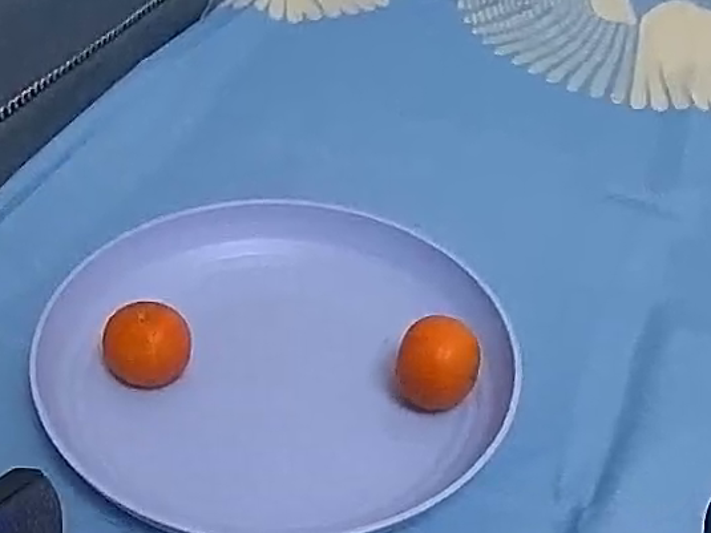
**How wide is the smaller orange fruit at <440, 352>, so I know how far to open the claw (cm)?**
Around 3.3 centimeters.

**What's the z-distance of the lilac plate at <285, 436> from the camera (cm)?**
Around 38.7 centimeters.

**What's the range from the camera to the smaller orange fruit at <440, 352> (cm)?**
Around 39.2 centimeters.

